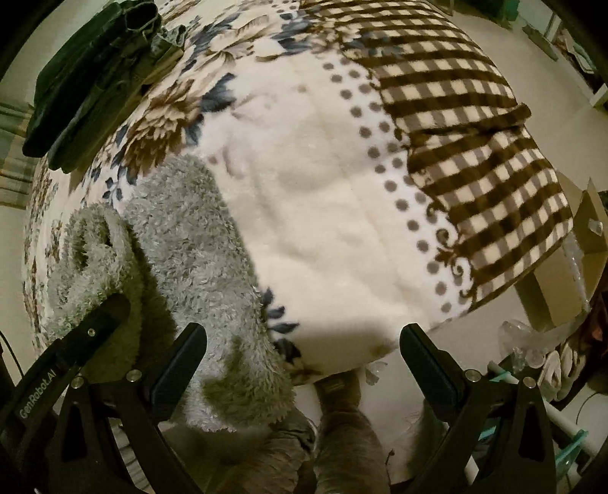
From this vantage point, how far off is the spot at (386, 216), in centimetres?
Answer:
18.4
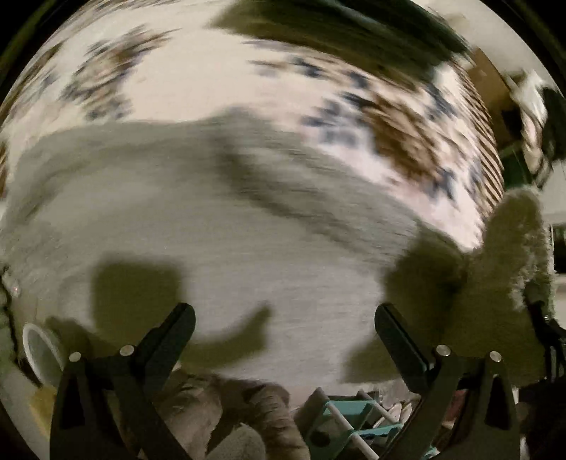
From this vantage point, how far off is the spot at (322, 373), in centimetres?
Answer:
20.8
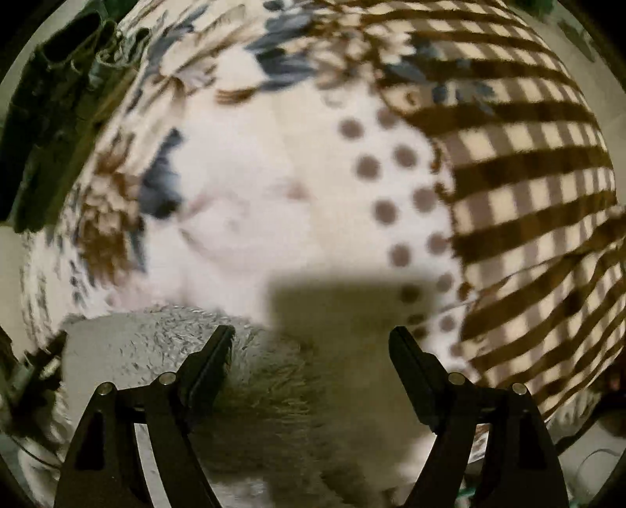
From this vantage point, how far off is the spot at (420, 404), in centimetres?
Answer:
7.0
